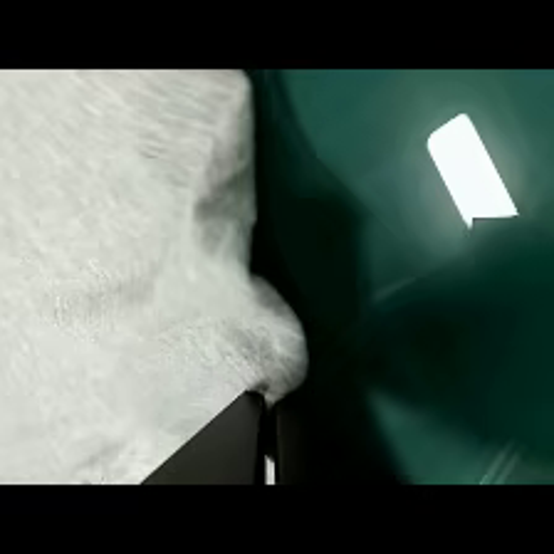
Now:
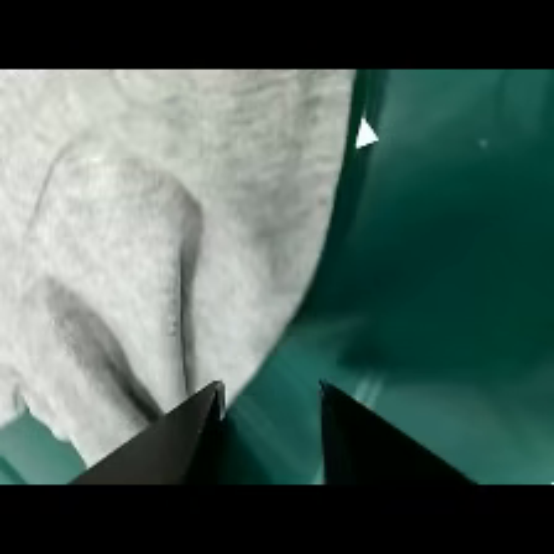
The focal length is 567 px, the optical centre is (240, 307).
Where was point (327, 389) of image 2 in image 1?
on the gripper
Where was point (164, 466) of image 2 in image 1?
on the gripper
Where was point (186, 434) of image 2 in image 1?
on the gripper
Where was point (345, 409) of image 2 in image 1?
on the gripper
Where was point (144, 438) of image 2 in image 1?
on the gripper
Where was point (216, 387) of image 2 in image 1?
on the gripper
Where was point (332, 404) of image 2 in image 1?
on the gripper
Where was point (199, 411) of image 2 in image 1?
on the gripper
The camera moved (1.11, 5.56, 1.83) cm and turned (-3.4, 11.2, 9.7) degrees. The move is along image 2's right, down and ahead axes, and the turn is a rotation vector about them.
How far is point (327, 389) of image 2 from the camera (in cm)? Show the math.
In image 1: it moves with the camera, so can't triangulate
Depth by eye ~ 15.8 cm
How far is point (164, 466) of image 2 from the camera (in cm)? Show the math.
In image 1: it moves with the camera, so can't triangulate
Depth by eye ~ 11.3 cm
